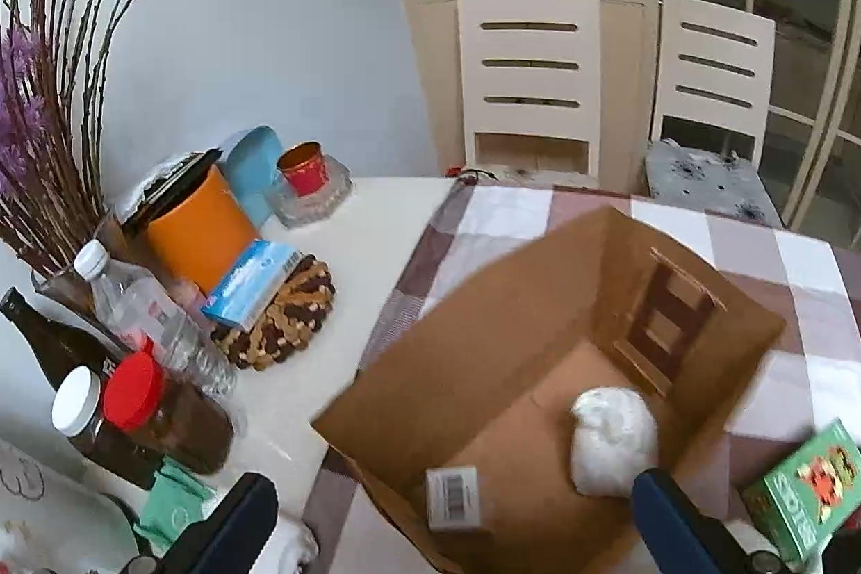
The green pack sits 0.239 metres from the camera.
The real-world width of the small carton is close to 0.033 metres.
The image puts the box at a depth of 0.257 metres.
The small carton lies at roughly 0.242 metres from the camera.
